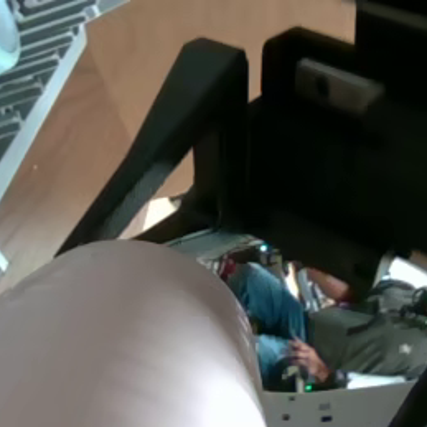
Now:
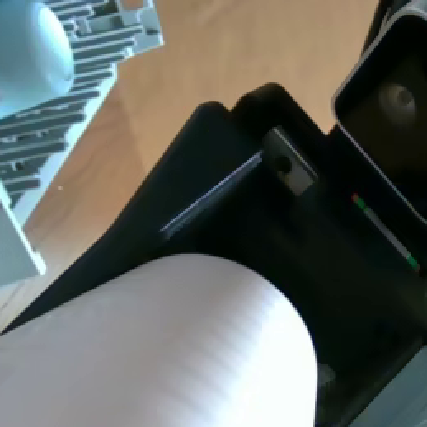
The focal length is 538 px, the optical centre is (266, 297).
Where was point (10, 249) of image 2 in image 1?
out of view
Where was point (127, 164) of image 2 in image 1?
[110, 132]
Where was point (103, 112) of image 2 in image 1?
[74, 80]
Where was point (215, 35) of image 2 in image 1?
out of view
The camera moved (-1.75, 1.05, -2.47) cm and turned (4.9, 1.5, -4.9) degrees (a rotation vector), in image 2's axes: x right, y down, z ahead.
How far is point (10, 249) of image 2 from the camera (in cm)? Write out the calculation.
In image 1: out of view, so can't triangulate
Depth ≈ 28.9 cm
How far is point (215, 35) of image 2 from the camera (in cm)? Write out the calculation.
In image 1: out of view, so can't triangulate
Depth ≈ 74.3 cm
